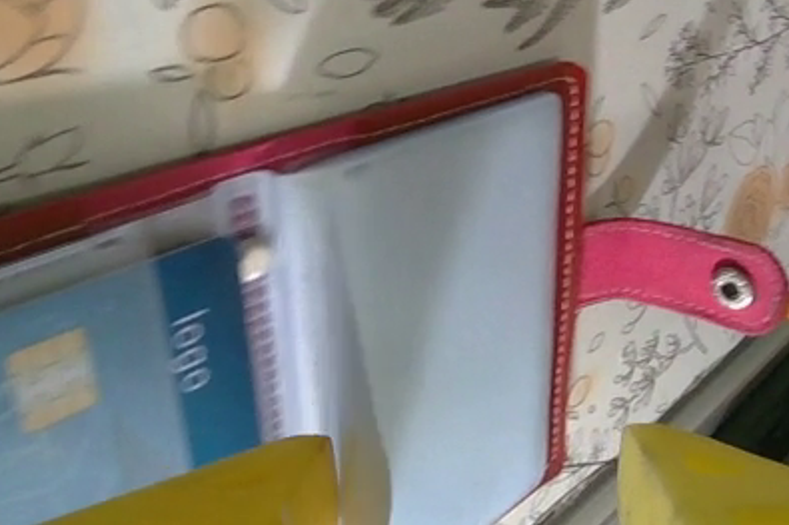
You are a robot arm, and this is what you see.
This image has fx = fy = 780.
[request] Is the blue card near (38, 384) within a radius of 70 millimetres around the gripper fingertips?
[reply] Yes
